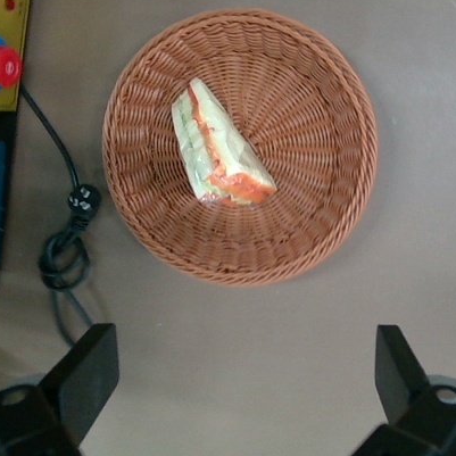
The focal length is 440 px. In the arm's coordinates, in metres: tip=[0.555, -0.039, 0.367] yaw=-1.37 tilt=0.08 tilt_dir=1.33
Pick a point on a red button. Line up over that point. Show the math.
Red button: at (2, 64)
Going straight down, the gripper lands at: (292, 196)
Gap right in the image ≈ -0.288 m
Gap up in the image ≈ 0.143 m
Image right, in the arm's axes = (cos(yaw), sin(yaw)) = (cos(-1.37), sin(-1.37)) = (0.199, -0.980)
Image up, in the arm's axes = (-sin(yaw), cos(yaw)) = (0.980, 0.199)
Move = gap right * image right + gap up * image up = -0.288 * (0.199, -0.980) + 0.143 * (0.980, 0.199) = (0.083, 0.311) m
Goal = tip + move = (0.555, -0.039) + (0.083, 0.311) = (0.638, 0.272) m
Length of the move = sqrt(0.083^2 + 0.311^2) = 0.322 m
Lined up to begin with (within 0.02 m)? 0.322 >= 0.02, so no
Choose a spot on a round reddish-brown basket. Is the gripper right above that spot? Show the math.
Round reddish-brown basket: at (293, 96)
Going straight down, the gripper lands at: (292, 196)
Gap right in the image ≈ 0.003 m
Gap up in the image ≈ 0.113 m
Image right, in the arm's axes = (cos(yaw), sin(yaw)) = (cos(-1.37), sin(-1.37)) = (0.199, -0.980)
Image up, in the arm's axes = (-sin(yaw), cos(yaw)) = (0.980, 0.199)
Move = gap right * image right + gap up * image up = 0.003 * (0.199, -0.980) + 0.113 * (0.980, 0.199) = (0.111, 0.020) m
Goal = tip + move = (0.555, -0.039) + (0.111, 0.020) = (0.666, -0.019) m
Length of the move = sqrt(0.111^2 + 0.020^2) = 0.113 m
Lined up (within 0.02 m)? 0.113 >= 0.02, so no
